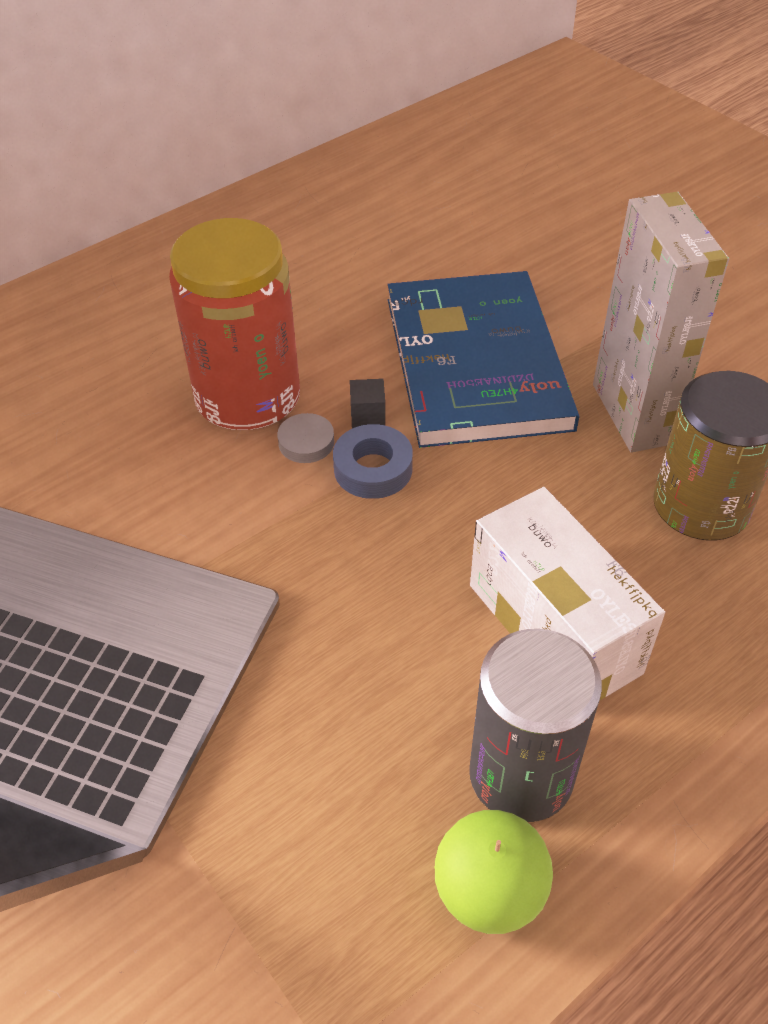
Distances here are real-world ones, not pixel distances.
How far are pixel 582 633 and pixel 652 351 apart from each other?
0.240m

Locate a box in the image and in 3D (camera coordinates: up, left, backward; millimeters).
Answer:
(657, 316), at (140, -195, -742)

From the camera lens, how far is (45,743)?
26.15 inches

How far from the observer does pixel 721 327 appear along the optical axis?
3.075 ft

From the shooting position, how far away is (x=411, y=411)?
87.0cm

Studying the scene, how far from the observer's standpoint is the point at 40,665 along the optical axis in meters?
0.700

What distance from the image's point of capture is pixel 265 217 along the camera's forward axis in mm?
1053

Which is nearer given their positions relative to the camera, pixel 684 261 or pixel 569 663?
pixel 569 663

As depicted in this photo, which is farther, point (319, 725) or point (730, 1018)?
point (730, 1018)

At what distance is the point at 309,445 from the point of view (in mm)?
832

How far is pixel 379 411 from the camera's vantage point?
84.7 centimetres

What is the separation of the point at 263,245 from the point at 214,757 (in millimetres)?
370

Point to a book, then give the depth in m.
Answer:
(479,360), 0.884 m

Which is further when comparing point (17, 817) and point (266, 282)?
point (266, 282)

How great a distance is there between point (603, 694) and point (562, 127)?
0.725m

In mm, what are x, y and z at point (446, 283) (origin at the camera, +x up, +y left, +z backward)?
(209, -57, -951)

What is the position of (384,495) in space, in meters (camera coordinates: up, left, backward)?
(0.013, 0.000, -0.809)

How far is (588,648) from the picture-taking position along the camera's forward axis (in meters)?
0.633

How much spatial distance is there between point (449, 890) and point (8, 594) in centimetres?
37.8
